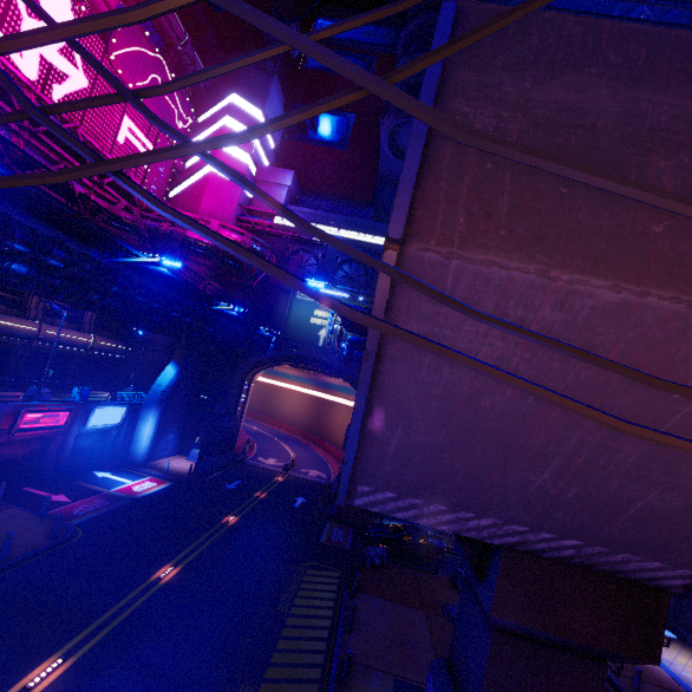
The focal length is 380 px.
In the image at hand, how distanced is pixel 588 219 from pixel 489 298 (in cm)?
113

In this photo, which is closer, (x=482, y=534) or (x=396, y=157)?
(x=482, y=534)

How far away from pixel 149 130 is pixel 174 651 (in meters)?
35.1

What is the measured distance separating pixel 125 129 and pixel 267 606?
33113 millimetres

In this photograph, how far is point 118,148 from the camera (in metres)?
28.7

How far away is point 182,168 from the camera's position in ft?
124

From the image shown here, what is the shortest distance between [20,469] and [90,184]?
1807 centimetres

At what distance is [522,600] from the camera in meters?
6.20

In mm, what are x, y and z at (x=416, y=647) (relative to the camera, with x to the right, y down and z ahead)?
(2859, 12256, 14999)

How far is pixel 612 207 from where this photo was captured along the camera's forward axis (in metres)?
3.59

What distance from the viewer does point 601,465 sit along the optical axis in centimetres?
479

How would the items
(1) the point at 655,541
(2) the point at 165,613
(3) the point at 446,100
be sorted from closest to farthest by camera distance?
(3) the point at 446,100
(1) the point at 655,541
(2) the point at 165,613

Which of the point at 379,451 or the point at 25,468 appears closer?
the point at 379,451

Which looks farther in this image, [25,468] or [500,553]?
[25,468]

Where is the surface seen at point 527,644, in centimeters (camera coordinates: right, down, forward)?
(317, 522, 645)

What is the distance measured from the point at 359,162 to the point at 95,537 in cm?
4655

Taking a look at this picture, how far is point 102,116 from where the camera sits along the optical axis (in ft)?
87.6

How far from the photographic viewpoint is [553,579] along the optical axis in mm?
6206

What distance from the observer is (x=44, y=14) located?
1.57m

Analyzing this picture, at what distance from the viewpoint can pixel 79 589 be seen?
46.0 feet

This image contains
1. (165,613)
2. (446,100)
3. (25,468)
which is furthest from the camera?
(25,468)

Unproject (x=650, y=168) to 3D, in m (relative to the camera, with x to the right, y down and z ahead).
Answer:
(2.89, -1.68, 3.62)

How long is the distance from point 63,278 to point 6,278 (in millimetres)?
2013
